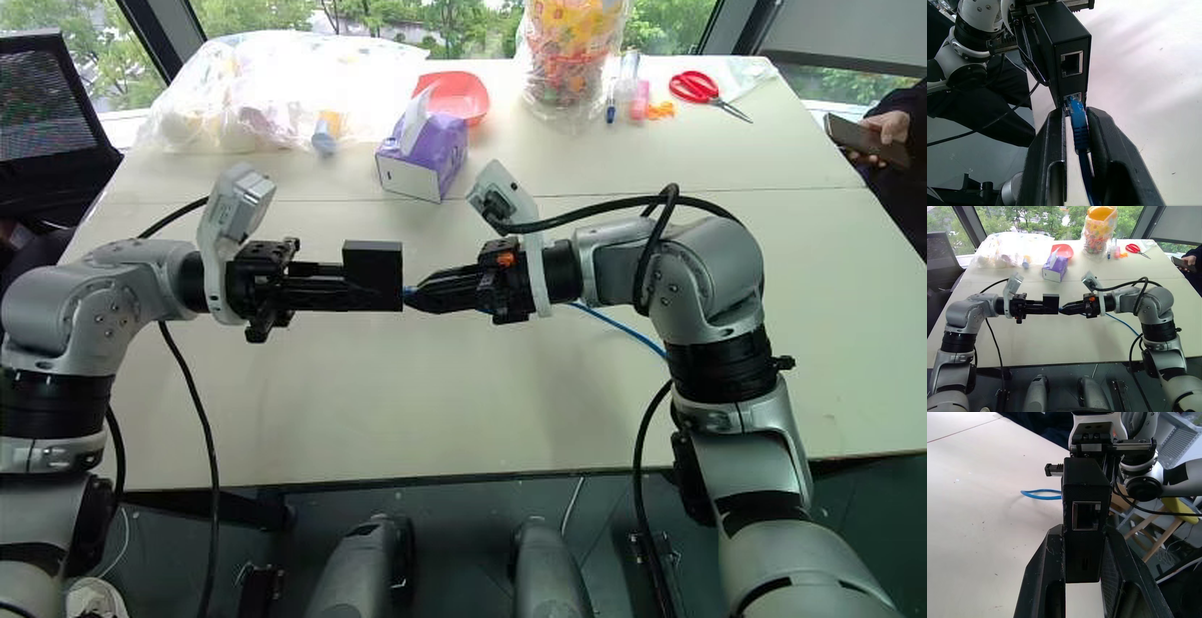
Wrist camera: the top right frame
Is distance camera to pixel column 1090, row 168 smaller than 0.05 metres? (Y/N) N
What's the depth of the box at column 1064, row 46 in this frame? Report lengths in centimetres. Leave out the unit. 8.3
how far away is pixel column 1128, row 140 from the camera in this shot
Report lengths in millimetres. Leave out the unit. 67
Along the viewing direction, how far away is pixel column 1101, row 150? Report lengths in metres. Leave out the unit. 0.064
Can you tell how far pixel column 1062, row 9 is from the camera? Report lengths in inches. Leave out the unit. 4.0
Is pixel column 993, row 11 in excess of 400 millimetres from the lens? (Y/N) N
